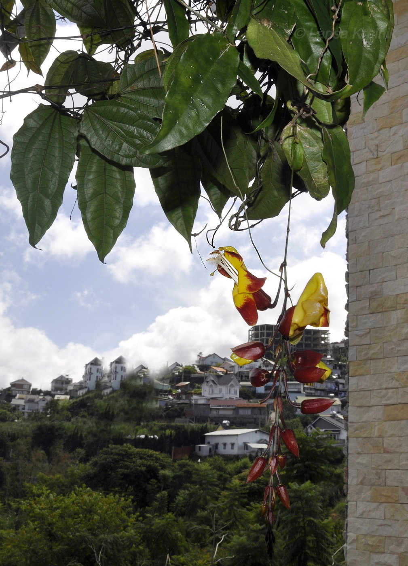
Work out how far the hanging flower cluster is from the camera's viewpoint.
A: 0.35 metres
B: 0.71 metres
C: 1.44 metres
D: 0.18 metres
B

Need the green leaf @ (x=43, y=166)'s length.
A: 0.07 metres
B: 0.30 metres
C: 0.62 metres
D: 0.15 metres
D

the depth at the green leaf @ (x=43, y=166)?
A: 1.49 metres
B: 0.74 metres
C: 0.37 metres
B

Hey, how wide's the green leaf @ (x=43, y=166)?
A: 0.04 metres
B: 0.06 metres
C: 0.02 metres
D: 0.01 metres
B

I need the actual distance from the hanging flower cluster @ (x=282, y=366) to the green leaf @ (x=43, y=166), not the on-screen one.
A: 0.18 metres
B: 0.33 metres
C: 0.10 metres
D: 0.06 metres
B

What does the hanging flower cluster measure lengthwise?
A: 0.32 metres
B: 0.21 metres
A

